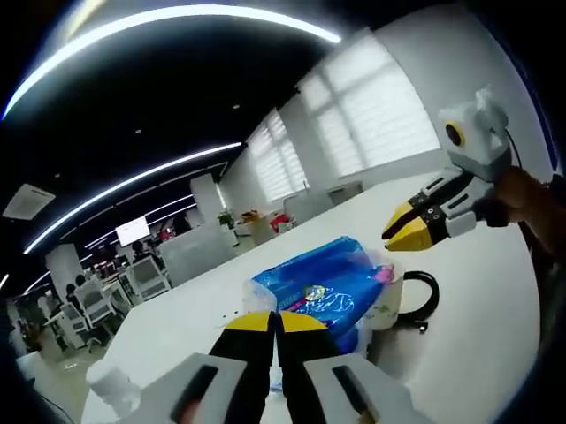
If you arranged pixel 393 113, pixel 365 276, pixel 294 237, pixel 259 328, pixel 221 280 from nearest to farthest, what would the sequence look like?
pixel 259 328 < pixel 365 276 < pixel 221 280 < pixel 294 237 < pixel 393 113

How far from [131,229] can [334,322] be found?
317.7 centimetres

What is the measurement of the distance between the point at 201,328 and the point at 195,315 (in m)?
0.090

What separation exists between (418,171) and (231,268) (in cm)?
225.4

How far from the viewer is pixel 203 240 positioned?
1.096 metres

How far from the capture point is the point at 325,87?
85.76 inches

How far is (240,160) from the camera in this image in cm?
497.9

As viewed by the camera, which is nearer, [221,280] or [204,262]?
[221,280]

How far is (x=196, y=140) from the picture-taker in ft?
11.037

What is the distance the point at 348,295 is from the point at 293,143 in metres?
3.445

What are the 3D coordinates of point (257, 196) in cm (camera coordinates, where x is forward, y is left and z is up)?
(500.8, 61.2, 74.3)

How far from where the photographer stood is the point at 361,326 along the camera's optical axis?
0.204 meters

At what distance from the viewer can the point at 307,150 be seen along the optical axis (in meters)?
3.038

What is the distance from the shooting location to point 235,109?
2.904 meters

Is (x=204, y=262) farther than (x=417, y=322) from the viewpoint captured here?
Yes

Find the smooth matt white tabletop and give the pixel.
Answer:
(478,291)

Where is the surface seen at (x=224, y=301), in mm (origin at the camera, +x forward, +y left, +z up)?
(510, 168, -232)

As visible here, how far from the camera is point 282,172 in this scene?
380.2 centimetres
